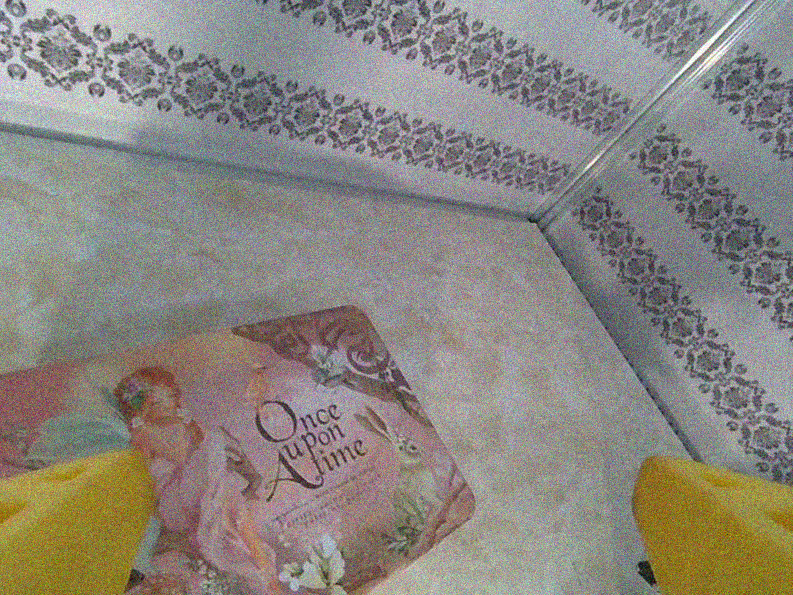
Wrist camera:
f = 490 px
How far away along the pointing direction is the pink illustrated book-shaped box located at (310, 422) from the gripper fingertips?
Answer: Roughly 174 millimeters
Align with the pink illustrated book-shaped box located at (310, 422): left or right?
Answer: Left
